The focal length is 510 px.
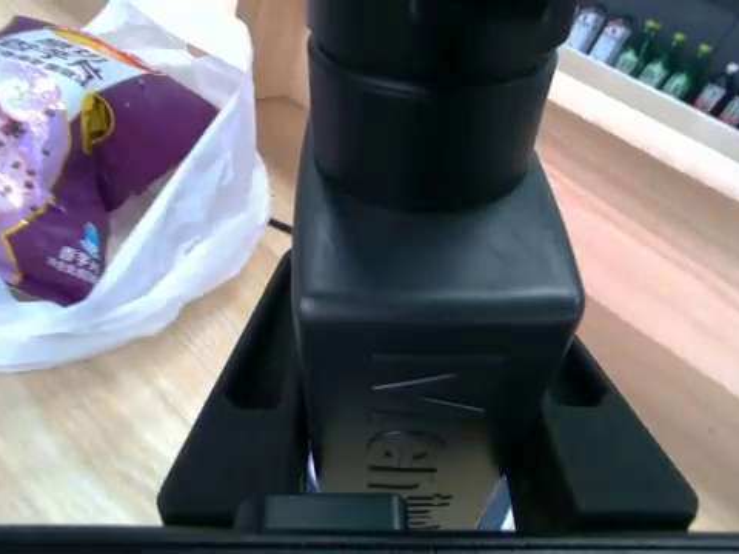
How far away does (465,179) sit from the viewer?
6.6cm

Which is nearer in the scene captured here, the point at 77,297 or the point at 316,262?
the point at 316,262

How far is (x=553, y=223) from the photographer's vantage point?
0.228 feet

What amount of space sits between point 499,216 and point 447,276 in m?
0.013

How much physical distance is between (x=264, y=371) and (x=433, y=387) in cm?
3.2

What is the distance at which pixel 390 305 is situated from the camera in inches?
2.42

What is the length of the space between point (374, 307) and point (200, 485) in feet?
0.112

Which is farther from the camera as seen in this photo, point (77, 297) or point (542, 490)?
point (77, 297)

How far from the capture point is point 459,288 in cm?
6.2

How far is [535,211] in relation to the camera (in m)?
0.070

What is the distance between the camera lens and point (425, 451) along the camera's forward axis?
8.4cm

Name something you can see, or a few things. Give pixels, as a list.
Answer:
- bottle (675, 85)

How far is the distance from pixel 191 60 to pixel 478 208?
0.380m

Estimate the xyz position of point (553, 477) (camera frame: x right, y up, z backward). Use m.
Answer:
(0.027, -0.029, -0.073)

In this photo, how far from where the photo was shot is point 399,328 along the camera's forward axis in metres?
0.062

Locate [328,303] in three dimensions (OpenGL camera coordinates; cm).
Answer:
(-0.5, -0.3, -6.1)

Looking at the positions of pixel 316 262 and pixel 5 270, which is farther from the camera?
pixel 5 270

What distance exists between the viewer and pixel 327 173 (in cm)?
7.0
